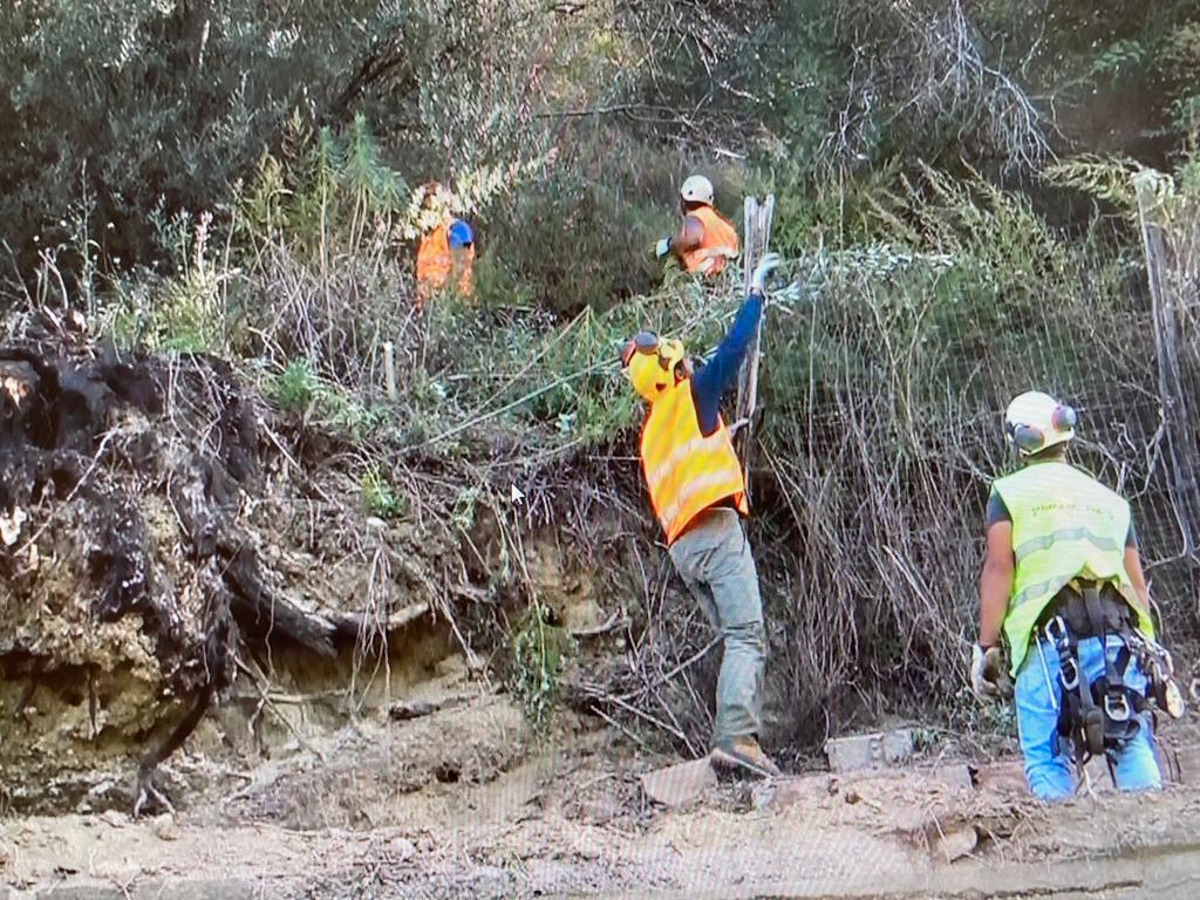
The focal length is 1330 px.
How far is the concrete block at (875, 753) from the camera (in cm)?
457.0
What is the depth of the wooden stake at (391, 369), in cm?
531.2
